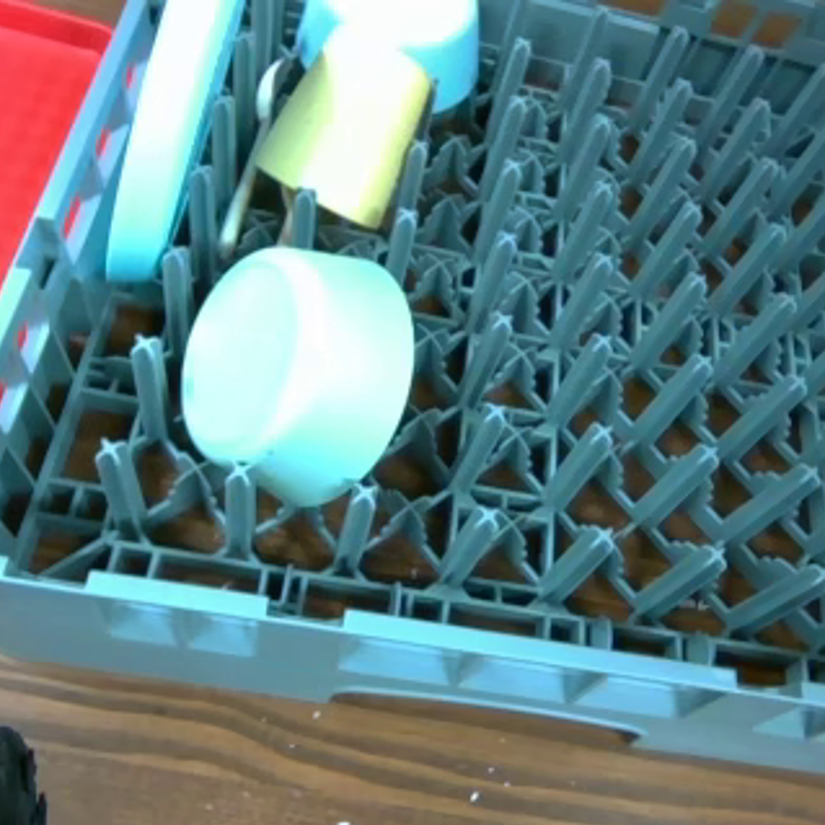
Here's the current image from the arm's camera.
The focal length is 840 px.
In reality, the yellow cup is 6.2 cm wide.
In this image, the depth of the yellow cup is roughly 42.1 cm.
